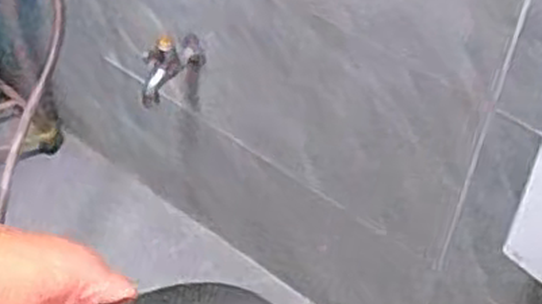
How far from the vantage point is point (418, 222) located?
3.364ft

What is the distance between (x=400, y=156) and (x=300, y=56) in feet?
0.533

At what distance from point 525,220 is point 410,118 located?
0.575ft

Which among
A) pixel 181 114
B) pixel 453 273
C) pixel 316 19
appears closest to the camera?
pixel 316 19

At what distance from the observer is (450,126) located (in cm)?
86.0

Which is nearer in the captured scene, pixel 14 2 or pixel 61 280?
pixel 61 280

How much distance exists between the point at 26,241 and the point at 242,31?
1.920 ft

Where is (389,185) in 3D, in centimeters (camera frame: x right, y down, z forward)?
(14.5, 4.1, 101.8)

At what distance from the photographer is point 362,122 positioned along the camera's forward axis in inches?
37.97

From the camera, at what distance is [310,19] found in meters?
0.899

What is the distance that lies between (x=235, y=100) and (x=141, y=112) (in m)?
0.220

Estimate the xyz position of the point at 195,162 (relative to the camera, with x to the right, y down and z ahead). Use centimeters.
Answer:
(-11.4, 1.6, 128.3)

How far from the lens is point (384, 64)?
0.869 metres

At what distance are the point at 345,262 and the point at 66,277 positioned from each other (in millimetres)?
768

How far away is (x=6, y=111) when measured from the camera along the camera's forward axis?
1520 mm

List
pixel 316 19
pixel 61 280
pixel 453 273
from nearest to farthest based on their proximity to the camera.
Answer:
1. pixel 61 280
2. pixel 316 19
3. pixel 453 273

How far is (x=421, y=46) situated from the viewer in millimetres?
825

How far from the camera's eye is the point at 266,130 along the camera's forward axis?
3.651ft

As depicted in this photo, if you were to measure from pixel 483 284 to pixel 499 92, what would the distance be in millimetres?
313

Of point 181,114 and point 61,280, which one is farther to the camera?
point 181,114

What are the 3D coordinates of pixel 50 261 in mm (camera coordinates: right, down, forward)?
(-116, 58, 452)

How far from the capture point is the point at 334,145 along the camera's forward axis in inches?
40.66

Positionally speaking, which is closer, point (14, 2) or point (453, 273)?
point (453, 273)
